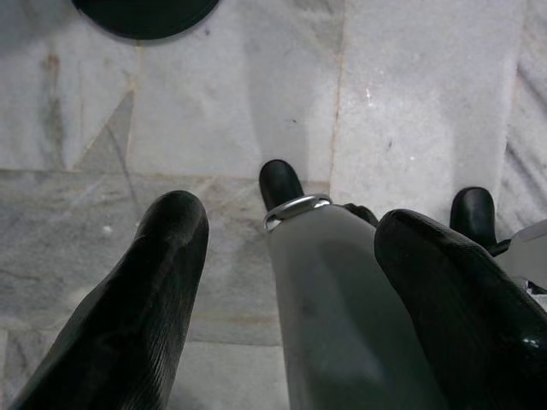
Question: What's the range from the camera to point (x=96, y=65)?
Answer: 586 mm

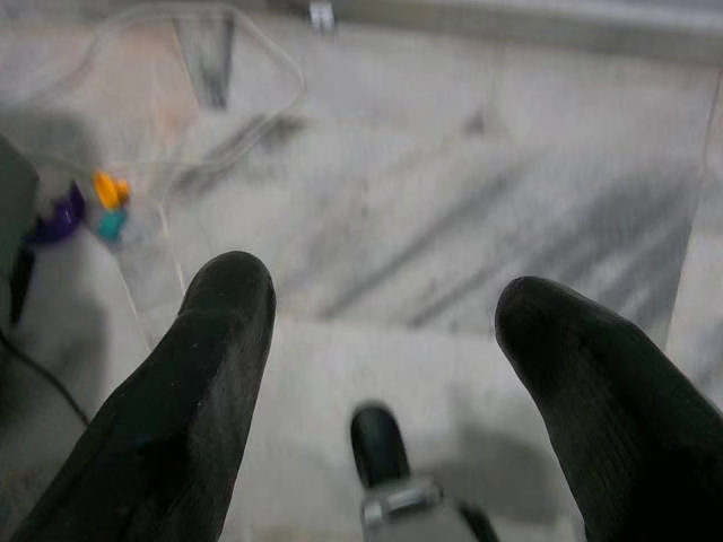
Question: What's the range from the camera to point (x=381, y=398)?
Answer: 645 mm

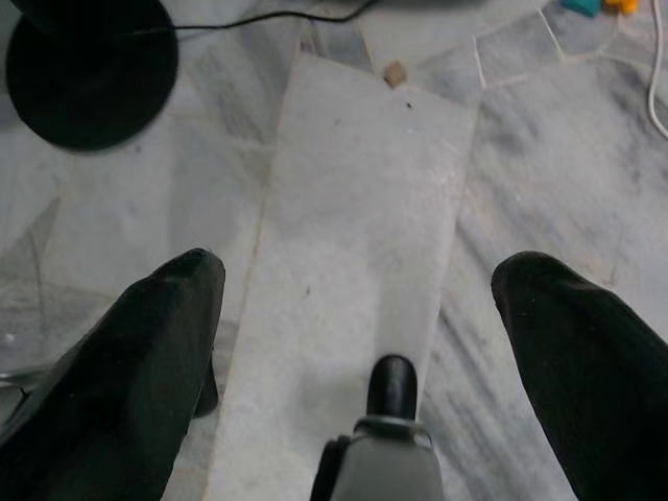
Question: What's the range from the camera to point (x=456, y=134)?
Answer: 617 mm

